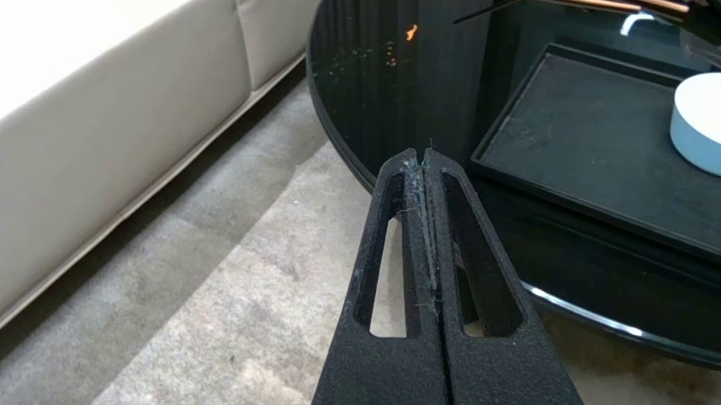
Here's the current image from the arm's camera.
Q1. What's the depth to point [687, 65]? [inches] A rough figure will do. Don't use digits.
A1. twenty-six inches

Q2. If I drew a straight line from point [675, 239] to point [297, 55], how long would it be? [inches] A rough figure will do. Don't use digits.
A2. forty inches

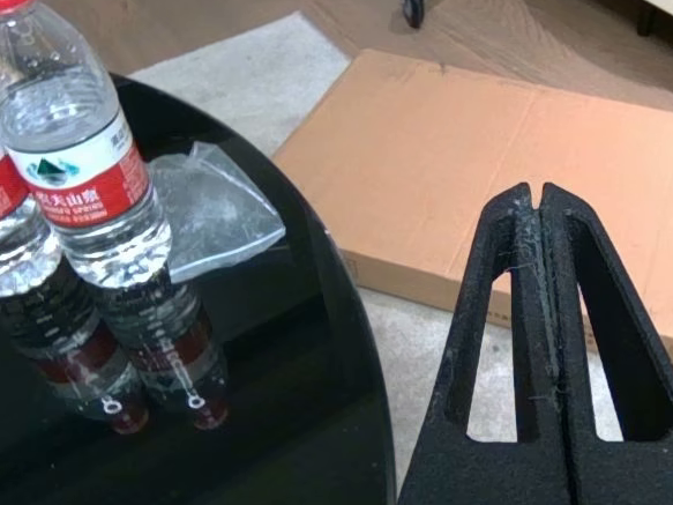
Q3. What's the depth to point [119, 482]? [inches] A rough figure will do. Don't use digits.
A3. sixteen inches

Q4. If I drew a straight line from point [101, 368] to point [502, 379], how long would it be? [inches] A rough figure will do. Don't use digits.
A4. twenty-three inches

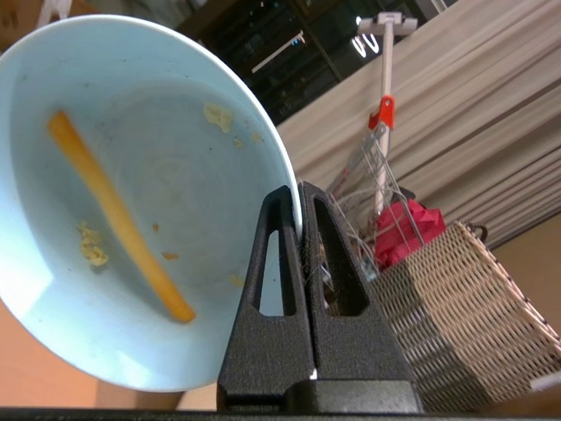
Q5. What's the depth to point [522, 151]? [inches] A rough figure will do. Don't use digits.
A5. sixty inches

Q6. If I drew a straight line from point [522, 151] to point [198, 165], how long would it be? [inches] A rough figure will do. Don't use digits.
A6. sixty-seven inches

